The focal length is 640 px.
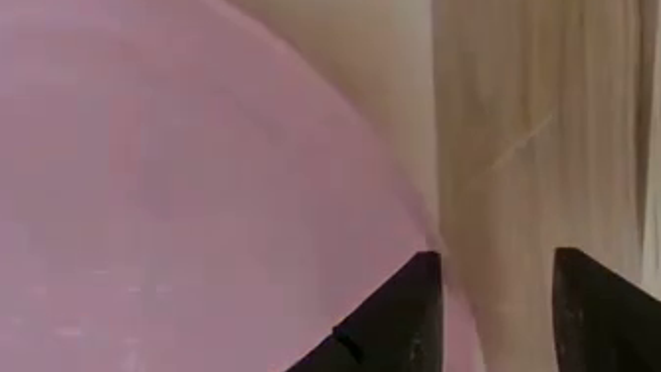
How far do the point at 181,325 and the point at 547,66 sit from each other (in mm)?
101

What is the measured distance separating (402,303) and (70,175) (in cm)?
9.8

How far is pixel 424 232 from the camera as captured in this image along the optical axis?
0.14 meters

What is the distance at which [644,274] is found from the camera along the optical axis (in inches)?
5.12

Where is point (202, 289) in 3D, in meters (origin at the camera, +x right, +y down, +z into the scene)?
(-0.028, 0.024, 0.153)

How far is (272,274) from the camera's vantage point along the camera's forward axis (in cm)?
14.8

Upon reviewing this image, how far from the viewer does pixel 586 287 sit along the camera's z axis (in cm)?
8.4

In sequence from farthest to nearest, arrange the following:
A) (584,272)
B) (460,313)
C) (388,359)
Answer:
(460,313) > (584,272) > (388,359)

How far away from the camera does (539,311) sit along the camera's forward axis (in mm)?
141

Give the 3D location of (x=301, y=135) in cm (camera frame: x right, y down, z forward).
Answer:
(-0.6, -1.1, 13.8)

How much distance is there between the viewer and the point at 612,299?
0.08 meters

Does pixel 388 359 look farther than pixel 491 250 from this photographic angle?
No

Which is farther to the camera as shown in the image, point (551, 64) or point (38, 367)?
point (38, 367)

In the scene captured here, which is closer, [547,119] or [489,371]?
[547,119]

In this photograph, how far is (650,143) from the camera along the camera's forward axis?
0.12 metres

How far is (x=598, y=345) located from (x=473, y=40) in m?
0.07

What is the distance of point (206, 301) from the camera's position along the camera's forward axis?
0.15 metres

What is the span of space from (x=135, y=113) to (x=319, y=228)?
0.05 m

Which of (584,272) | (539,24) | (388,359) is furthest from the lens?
(539,24)

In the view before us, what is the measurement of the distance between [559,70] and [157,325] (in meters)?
0.11

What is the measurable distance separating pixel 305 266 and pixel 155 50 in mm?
55

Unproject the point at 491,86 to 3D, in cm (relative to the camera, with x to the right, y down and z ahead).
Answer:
(3.3, -2.1, 12.9)

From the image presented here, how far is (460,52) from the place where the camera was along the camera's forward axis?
5.10 inches
